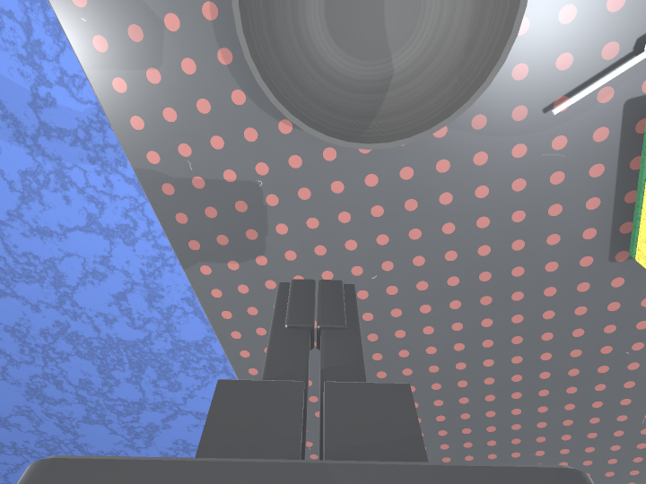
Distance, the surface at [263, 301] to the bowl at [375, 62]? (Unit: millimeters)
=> About 200 mm
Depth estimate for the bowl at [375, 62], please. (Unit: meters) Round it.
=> About 0.22 m
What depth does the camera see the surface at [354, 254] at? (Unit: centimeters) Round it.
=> About 29 cm
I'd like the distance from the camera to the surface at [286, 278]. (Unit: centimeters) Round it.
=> About 31 cm
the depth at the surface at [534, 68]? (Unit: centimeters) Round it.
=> About 22 cm
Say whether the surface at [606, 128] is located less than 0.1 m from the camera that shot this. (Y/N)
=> N
